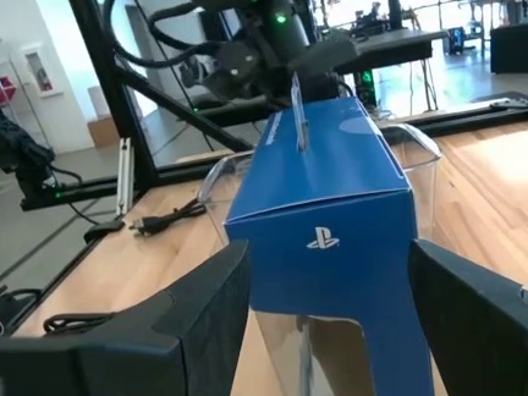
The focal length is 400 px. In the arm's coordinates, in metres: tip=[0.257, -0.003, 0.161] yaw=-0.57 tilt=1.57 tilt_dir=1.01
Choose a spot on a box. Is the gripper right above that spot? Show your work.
Box: at (319, 202)
Going straight down, the gripper lands: below the picture
Error right in the picture ≈ -0.003 m
Error up in the picture ≈ 0.024 m
Picture right, in the arm's axes = (cos(yaw), sin(yaw)) = (cos(-0.57), sin(-0.57)) = (0.842, -0.540)
Picture up, in the arm's axes = (-sin(yaw), cos(yaw)) = (0.540, 0.842)
Move = error right × picture right + error up × picture up = -0.003 × (0.842, -0.540) + 0.024 × (0.540, 0.842) = (0.010, 0.022) m
Goal = tip + move = (0.257, -0.003) + (0.010, 0.022) = (0.267, 0.019) m
Distance to move = √(0.010² + 0.022²) = 0.024 m
Lined up (within 0.02 m)? 0.024 ≥ 0.02, so no
